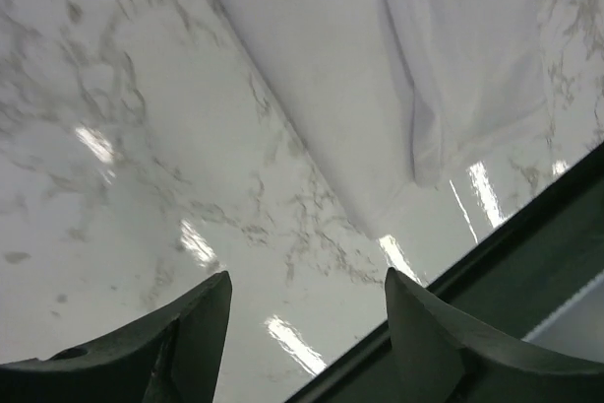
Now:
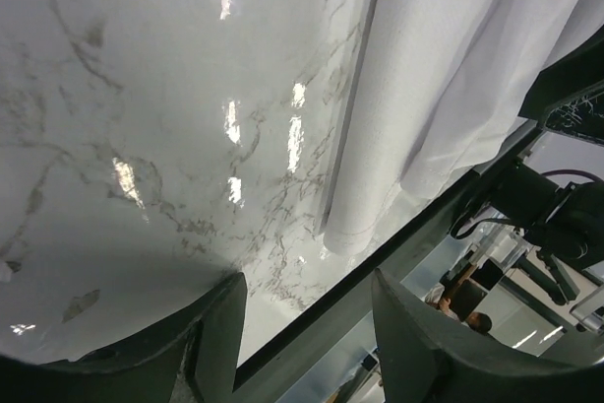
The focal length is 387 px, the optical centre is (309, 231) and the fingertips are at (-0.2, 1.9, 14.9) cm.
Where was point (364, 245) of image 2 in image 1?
[390, 230]
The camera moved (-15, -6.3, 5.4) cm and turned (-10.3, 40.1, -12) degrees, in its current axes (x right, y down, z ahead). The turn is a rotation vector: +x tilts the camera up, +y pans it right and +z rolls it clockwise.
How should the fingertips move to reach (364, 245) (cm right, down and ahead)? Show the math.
Same point in image 1: (390, 230)
Lens distortion: small
With the camera's turn undone = (390, 230) rotated by (10.3, -40.1, 12) degrees = (108, 140)
Parallax in x = 108 - 364 = -256 px
Pixels from centre = 108 - 309 = -201 px
Depth = (focal length · move right - pixels from centre · move ahead) / parallax = (387 · (-15) - (-201) · 5.4) / (-256) = (-5805 - (-1085.4)) / (-256) = -4719.6 / (-256) = 18.4 cm
Right of the camera = (x - centre x) · depth / focal length = (364 - 309) · 18.4 / 387 = 2.6 cm
Down from the camera = (y - centre y) · depth / focal length = (245 - 231) · 18.4 / 387 = 0.7 cm
Offset = (right, down, depth) - fingertips = (2.6, 0.7, 18.4) - (-0.2, 1.9, 14.9) = (2.8, -1.2, 3.5) cm
Is that point where the fingertips would close? no
